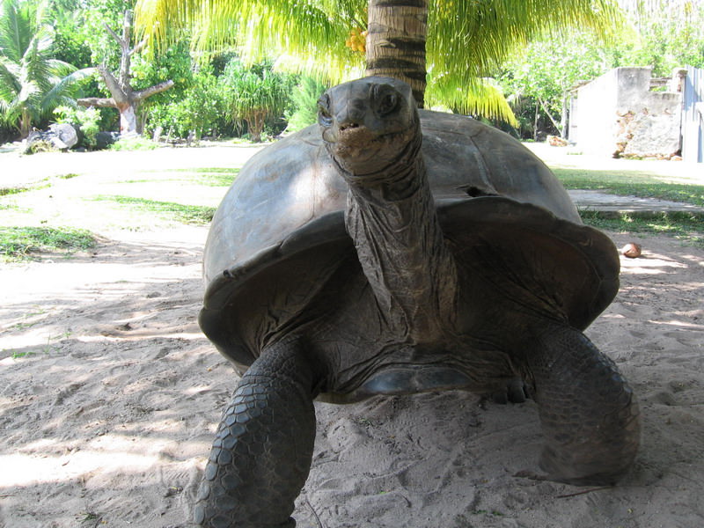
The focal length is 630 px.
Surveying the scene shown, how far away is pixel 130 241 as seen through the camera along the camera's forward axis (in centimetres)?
596

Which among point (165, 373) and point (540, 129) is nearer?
point (165, 373)

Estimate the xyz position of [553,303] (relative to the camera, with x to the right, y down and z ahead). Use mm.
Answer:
(681, 132, 2135)

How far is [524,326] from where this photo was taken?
2053 mm

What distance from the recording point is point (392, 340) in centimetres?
191

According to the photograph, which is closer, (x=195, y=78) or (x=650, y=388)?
(x=650, y=388)

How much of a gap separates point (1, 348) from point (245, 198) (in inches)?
69.1

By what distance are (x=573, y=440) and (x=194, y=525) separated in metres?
1.06

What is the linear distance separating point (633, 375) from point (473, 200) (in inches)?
57.1

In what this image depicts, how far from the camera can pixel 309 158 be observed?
214cm

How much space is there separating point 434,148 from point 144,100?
27.8 meters

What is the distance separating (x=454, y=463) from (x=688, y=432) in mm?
831

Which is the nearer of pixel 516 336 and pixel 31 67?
pixel 516 336

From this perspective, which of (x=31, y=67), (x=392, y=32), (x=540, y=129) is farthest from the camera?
(x=540, y=129)

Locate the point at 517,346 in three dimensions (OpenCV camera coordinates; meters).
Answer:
(0.53, 0.27, 2.05)

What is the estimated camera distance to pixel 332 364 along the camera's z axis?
2047 millimetres

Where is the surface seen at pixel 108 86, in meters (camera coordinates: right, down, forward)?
(-9.78, -7.13, 25.47)

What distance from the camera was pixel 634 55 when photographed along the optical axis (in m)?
30.7

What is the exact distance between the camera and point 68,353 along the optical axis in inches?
120

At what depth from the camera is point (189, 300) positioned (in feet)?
13.1

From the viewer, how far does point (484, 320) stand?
2.01 meters

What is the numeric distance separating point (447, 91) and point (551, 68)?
1922cm

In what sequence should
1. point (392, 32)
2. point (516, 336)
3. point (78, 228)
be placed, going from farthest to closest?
point (78, 228) → point (392, 32) → point (516, 336)
